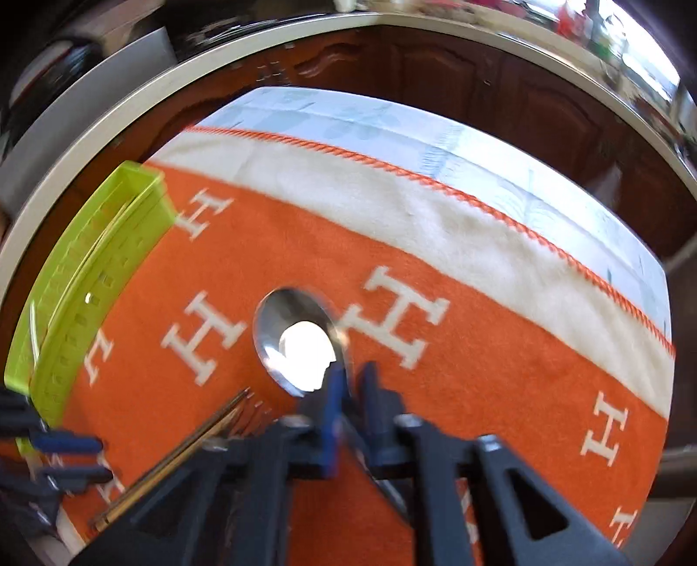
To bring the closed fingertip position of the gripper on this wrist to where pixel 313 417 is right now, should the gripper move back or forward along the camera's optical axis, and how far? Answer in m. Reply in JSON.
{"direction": "back", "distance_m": 0.048}

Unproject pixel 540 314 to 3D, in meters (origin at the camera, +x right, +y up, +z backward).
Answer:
(0.120, -0.009, -0.137)

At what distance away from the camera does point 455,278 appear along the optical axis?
0.150m

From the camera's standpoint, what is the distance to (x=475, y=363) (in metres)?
0.128

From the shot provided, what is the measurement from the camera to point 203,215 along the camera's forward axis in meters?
0.185

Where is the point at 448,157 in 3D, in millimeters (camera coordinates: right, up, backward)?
(90, 130, -206)

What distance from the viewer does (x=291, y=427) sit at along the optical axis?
0.242ft

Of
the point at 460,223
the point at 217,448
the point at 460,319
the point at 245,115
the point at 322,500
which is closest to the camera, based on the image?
the point at 217,448

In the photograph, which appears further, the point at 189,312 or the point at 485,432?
the point at 189,312

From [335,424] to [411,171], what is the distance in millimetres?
189

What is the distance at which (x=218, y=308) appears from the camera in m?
0.150

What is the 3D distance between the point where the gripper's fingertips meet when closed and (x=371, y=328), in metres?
0.026

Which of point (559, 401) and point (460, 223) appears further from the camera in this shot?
point (460, 223)

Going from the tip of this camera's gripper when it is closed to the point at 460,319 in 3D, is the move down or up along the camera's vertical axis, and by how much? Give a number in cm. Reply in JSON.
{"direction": "up", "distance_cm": 2.6}

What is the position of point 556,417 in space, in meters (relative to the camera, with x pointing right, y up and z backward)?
(0.122, -0.069, -0.110)

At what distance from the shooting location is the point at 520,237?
0.527ft

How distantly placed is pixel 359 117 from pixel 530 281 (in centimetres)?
23.7

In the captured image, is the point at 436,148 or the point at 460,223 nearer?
the point at 460,223

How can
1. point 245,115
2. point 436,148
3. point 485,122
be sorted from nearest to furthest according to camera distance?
1. point 436,148
2. point 245,115
3. point 485,122

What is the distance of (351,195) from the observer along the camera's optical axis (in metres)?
0.181

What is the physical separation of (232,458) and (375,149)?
239 mm

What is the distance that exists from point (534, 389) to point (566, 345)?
0.041 metres

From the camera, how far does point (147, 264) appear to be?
0.558ft

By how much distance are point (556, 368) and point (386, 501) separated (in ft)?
0.405

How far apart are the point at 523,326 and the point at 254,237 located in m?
0.182

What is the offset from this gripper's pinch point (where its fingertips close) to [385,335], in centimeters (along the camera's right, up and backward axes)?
(1.8, 1.8, -0.8)

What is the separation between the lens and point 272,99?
28.9 cm
